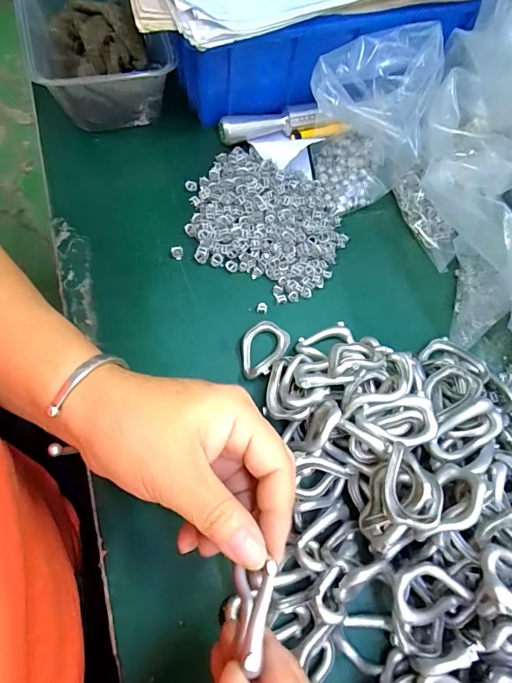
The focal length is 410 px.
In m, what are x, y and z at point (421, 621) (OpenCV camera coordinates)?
(0.088, 0.148, 0.219)

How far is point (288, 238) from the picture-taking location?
32.4cm

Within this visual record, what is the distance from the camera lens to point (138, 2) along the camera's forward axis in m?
0.287

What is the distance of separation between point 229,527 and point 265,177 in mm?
269

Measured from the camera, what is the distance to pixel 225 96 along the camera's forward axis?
372mm

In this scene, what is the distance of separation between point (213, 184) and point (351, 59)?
0.477 ft

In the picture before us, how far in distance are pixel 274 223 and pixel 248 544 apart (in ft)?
0.759

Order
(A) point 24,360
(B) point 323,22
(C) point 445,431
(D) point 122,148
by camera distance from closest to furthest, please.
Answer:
(A) point 24,360
(C) point 445,431
(B) point 323,22
(D) point 122,148

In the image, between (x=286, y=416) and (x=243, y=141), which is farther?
(x=243, y=141)

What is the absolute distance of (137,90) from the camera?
13.06 inches

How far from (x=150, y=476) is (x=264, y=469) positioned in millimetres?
52

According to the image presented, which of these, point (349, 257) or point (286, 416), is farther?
point (349, 257)

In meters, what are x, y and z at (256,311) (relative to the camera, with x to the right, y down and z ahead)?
(0.000, -0.023, 0.313)

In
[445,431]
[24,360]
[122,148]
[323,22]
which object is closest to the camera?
[24,360]

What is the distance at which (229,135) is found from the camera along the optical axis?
1.157 feet

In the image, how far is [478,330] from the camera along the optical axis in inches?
12.23

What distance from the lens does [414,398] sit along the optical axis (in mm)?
245

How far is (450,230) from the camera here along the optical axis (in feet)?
1.129

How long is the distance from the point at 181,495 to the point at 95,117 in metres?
0.328

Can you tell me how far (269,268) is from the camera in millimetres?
321

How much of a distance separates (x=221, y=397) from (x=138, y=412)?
1.54 inches

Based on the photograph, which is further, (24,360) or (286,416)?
(286,416)

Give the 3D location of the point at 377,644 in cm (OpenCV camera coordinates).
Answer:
(7.0, 17.4, 23.7)
